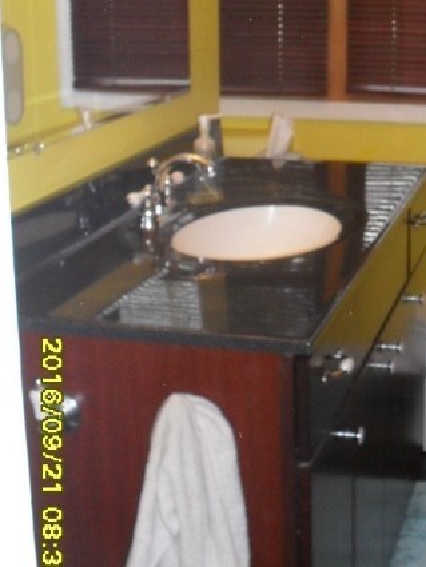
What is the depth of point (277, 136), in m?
2.996
